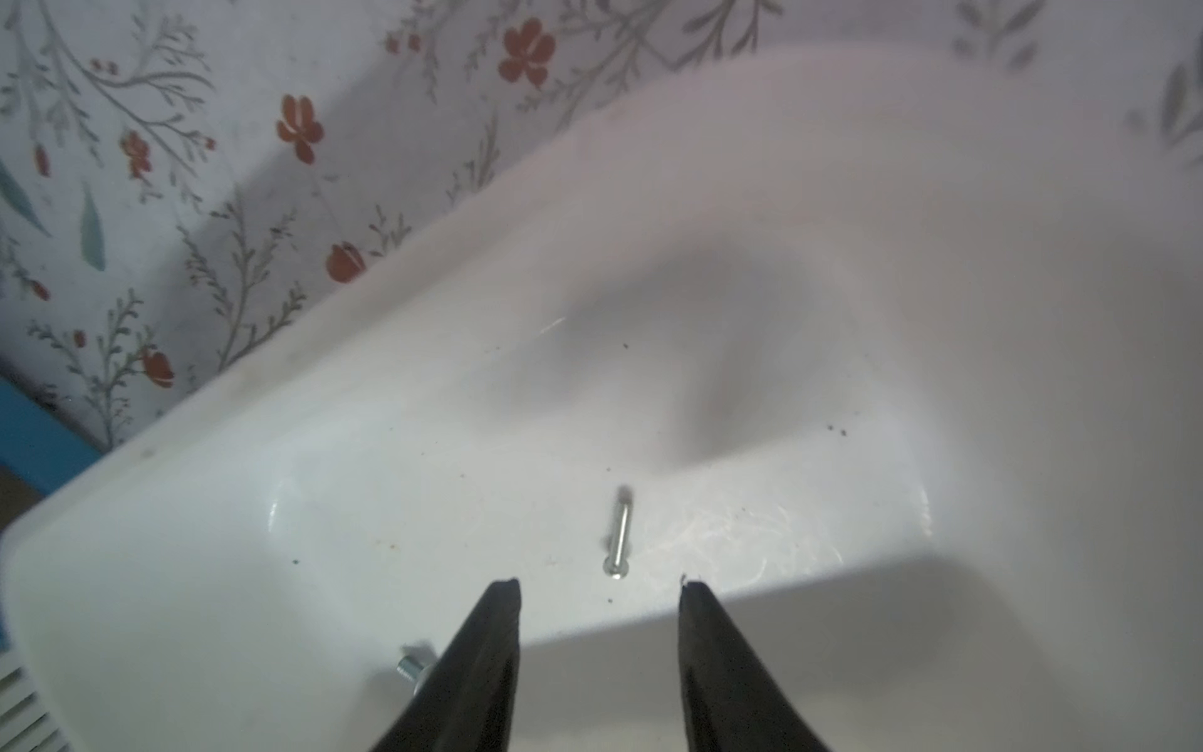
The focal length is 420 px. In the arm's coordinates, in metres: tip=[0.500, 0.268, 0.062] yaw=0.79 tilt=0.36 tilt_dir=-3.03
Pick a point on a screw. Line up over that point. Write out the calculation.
Screw: at (616, 568)
Going straight down, the gripper lands at: (630, 522)
Error right in the image: about -0.004 m
Error up in the image: about -0.015 m
Image right, in the arm's axes = (cos(yaw), sin(yaw)) = (cos(0.79), sin(0.79)) = (0.704, 0.710)
Image up, in the arm's axes = (-sin(yaw), cos(yaw)) = (-0.710, 0.704)
Move = error right * image right + error up * image up = -0.004 * (0.704, 0.710) + (-0.015) * (-0.710, 0.704) = (0.008, -0.013) m
Goal = tip + move = (0.500, 0.268) + (0.008, -0.013) = (0.508, 0.255) m
Distance to move = sqrt(0.008^2 + (-0.013)^2) = 0.015 m
Lined up before the move (within 0.02 m)? 0.015 < 0.02, so yes
